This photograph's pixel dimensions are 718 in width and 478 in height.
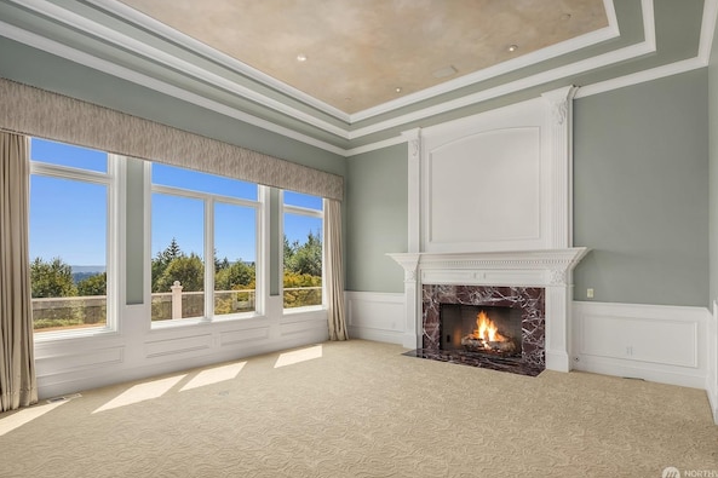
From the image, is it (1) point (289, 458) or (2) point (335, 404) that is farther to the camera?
(2) point (335, 404)

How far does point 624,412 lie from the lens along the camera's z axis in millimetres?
3503

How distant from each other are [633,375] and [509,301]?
155cm

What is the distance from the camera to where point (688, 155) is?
13.9ft

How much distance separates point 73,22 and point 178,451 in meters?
3.79

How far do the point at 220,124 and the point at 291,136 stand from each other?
122 centimetres

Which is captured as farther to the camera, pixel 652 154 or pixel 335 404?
pixel 652 154

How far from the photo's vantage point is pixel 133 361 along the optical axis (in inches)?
180

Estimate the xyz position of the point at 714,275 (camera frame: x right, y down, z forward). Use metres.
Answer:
(3.35, 0.34, 3.75)

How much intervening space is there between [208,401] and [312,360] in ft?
5.85

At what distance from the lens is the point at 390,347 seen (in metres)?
6.24

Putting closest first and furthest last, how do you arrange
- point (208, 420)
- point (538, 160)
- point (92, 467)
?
point (92, 467)
point (208, 420)
point (538, 160)

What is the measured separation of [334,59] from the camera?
14.9ft

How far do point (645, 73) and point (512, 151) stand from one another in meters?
1.62

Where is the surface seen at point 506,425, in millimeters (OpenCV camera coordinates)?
(1191, 1500, 3240)

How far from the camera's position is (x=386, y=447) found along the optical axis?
114 inches

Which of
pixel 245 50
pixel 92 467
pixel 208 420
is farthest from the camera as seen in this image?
pixel 245 50

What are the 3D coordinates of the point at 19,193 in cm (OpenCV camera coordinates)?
(-316, -43, 382)

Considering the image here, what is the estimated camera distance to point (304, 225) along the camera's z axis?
680 centimetres

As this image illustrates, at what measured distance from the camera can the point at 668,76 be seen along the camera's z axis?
434cm

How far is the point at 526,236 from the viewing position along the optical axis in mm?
5301

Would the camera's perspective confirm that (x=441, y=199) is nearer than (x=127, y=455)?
No

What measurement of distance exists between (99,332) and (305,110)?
12.3ft
